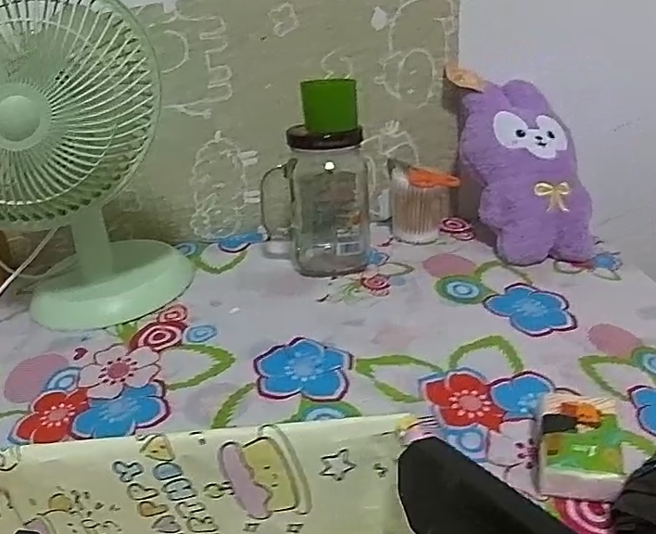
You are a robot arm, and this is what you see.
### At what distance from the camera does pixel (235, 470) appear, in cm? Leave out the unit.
21.2

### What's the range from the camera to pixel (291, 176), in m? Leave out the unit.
0.518

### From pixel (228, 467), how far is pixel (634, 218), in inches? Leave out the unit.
29.0

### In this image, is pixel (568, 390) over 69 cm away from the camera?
No.

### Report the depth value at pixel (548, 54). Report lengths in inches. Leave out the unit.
24.9

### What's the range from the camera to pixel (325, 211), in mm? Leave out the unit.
519

